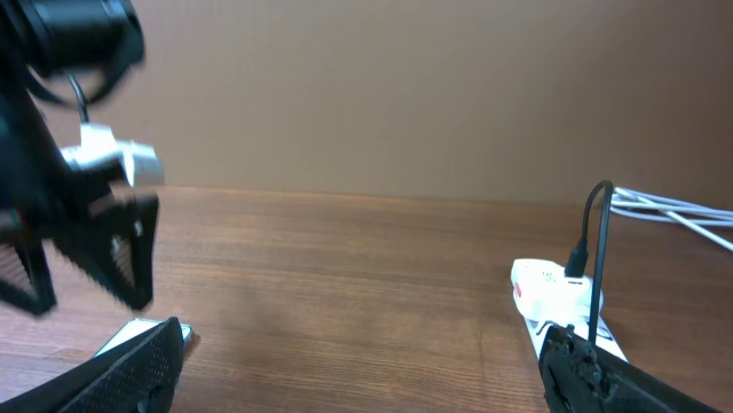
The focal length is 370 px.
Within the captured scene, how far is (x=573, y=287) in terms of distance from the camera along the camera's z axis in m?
0.32

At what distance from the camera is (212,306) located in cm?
38.6

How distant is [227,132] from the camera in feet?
2.08

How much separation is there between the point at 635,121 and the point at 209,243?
0.65m

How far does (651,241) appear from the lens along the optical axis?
0.51 metres

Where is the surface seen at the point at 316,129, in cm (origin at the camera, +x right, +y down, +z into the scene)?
(-7.6, -12.6, 61.3)

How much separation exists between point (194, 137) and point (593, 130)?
652mm

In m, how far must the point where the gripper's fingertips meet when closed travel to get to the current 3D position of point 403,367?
0.25

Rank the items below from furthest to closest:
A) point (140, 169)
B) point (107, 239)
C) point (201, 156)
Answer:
point (201, 156)
point (140, 169)
point (107, 239)

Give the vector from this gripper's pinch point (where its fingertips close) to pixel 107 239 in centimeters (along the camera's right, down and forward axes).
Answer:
(-15.1, -1.5, 12.3)

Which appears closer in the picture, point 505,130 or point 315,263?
point 315,263

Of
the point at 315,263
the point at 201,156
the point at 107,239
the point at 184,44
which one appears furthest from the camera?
the point at 201,156

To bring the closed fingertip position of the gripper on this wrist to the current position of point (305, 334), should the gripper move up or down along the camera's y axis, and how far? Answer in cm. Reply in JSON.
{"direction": "down", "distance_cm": 8.7}

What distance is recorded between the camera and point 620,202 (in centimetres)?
58.7

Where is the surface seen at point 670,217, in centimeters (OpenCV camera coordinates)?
(47.6, 1.8, 56.9)

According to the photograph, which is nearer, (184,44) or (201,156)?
(184,44)

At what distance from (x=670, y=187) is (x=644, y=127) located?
11.7cm

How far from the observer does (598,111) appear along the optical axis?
21.81 inches

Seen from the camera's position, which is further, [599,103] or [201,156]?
[201,156]

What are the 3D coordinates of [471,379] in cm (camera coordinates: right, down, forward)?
(9.0, 14.4, 30.7)

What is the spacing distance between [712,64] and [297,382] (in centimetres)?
67.0

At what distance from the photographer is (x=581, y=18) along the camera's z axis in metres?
0.51

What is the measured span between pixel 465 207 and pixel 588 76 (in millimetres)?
258

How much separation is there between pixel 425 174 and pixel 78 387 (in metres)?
0.59

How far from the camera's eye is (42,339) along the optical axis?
34.3cm

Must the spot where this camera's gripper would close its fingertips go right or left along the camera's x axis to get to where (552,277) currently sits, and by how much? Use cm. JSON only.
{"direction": "right", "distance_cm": 17.3}

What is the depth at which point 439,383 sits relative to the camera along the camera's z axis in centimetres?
30.3
